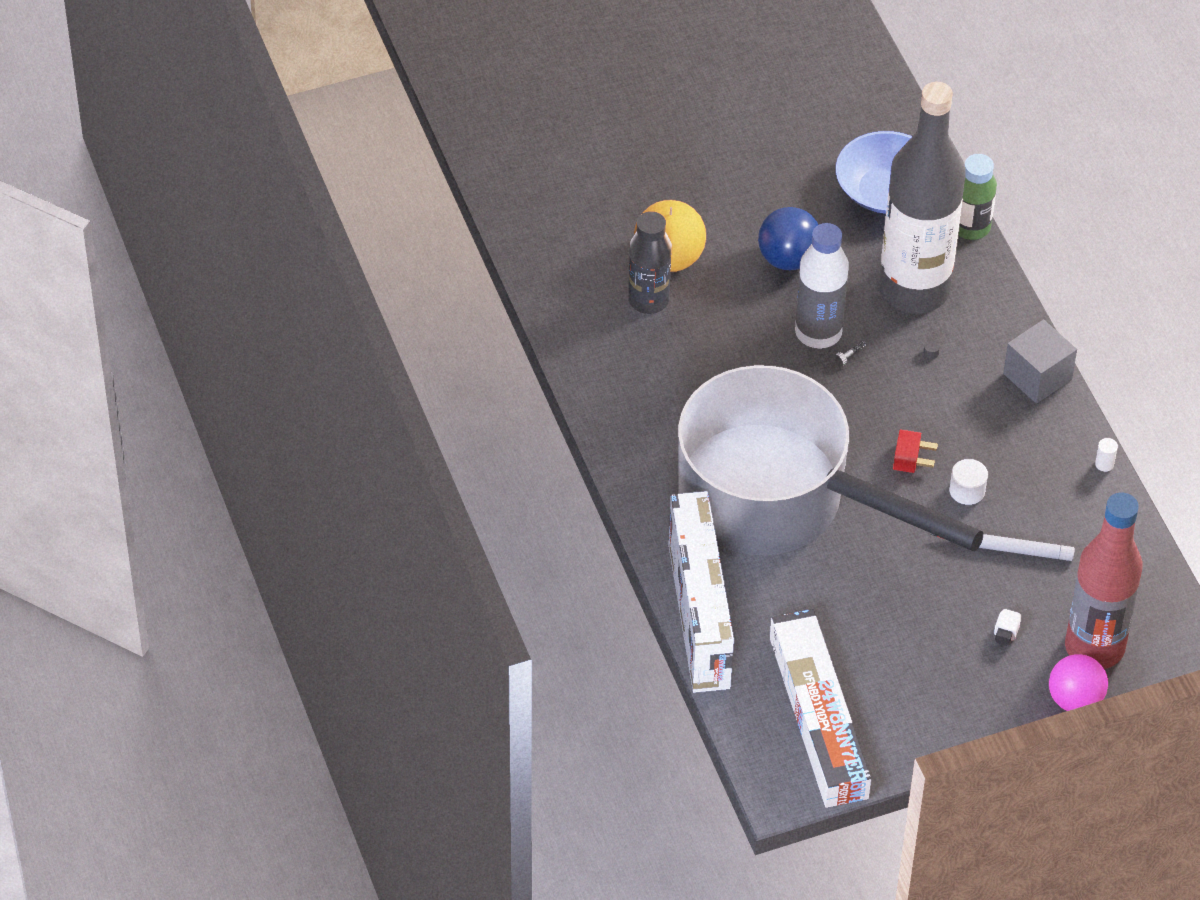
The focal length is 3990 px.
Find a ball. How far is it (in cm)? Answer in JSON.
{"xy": [1077, 682], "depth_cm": 384.2}
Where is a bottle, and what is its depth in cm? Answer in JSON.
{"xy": [822, 289], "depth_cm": 407.8}
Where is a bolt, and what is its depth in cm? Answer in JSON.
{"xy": [843, 357], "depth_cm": 413.0}
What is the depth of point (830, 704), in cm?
384.0
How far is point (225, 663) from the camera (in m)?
4.726
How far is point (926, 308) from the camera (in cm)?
418.0
